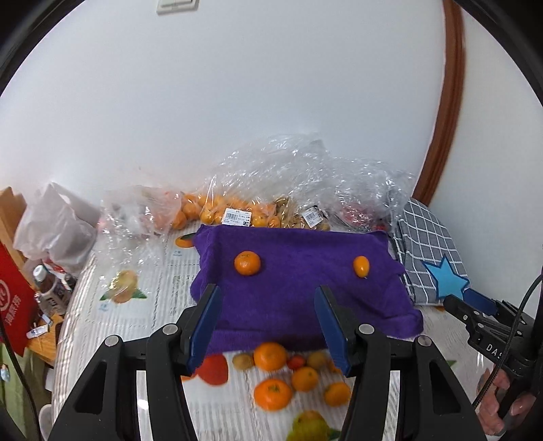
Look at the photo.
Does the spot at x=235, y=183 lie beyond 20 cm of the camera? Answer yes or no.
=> yes
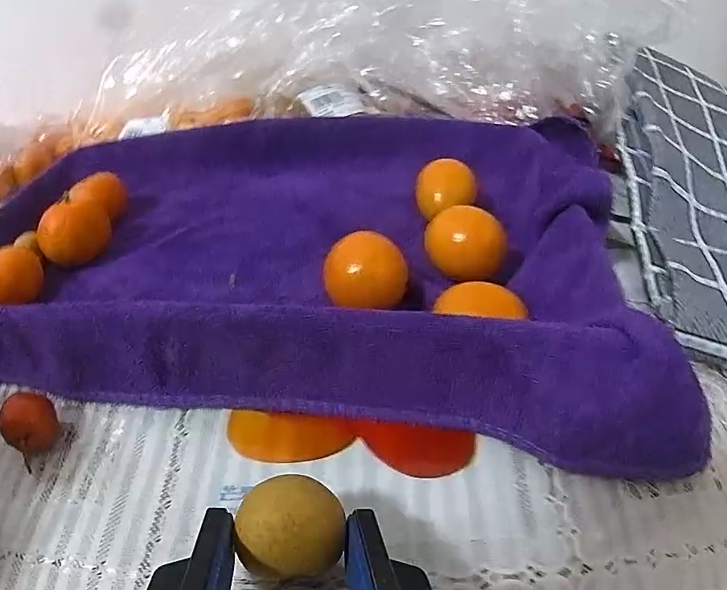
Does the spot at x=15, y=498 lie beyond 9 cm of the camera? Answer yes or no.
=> yes
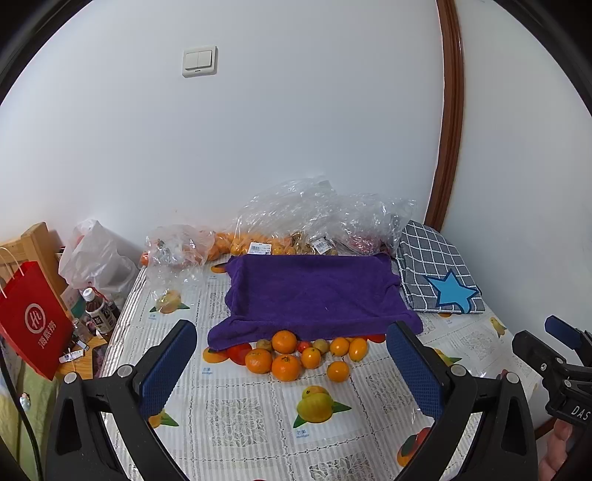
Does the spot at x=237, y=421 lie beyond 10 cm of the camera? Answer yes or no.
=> yes
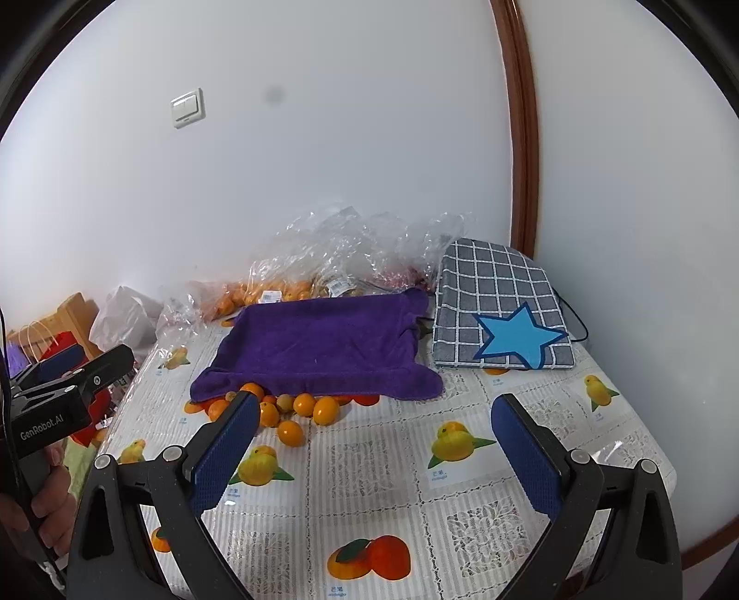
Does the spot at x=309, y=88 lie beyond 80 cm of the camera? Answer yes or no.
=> no
